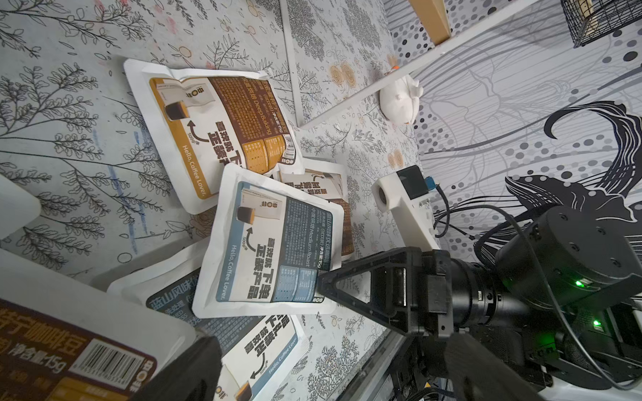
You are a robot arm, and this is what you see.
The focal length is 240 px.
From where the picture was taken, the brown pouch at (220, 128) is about 18 centimetres away.
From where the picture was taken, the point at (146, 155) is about 16 centimetres away.
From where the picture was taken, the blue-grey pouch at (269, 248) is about 19 centimetres away.
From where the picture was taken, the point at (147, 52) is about 18 centimetres away.
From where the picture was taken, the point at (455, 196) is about 63 centimetres away.
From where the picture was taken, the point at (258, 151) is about 20 centimetres away.
